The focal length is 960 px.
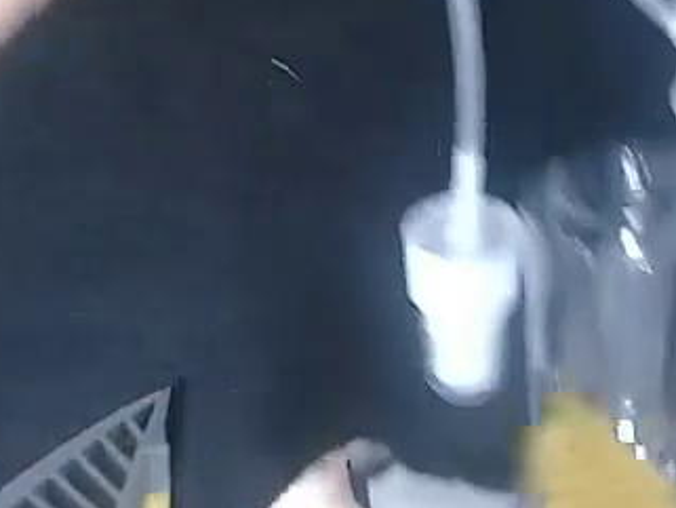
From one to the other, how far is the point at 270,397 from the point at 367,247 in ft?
0.149

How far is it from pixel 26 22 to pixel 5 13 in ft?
0.185

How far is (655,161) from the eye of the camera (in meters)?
0.204

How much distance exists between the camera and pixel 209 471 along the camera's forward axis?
23.6 cm

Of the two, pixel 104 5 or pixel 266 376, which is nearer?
pixel 104 5

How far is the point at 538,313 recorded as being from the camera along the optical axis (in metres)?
0.221

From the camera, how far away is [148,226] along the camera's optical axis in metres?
0.202

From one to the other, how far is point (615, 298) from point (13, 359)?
0.137 m

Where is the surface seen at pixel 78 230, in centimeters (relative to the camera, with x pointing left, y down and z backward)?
(5.5, -0.5, -20.1)

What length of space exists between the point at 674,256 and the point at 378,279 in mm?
65

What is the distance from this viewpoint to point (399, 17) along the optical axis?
0.607 ft

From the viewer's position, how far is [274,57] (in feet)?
0.613

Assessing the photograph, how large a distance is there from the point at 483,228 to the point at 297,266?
4.2 centimetres

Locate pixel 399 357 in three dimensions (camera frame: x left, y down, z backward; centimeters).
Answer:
(-1.4, 2.4, -22.4)

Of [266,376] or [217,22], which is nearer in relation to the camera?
[217,22]

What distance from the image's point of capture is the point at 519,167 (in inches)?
7.98

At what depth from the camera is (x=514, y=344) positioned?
0.225m

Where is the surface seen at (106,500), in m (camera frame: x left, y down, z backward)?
(0.026, 0.028, -0.106)

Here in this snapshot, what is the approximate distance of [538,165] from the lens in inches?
7.98

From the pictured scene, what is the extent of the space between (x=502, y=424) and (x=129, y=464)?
14.2 centimetres
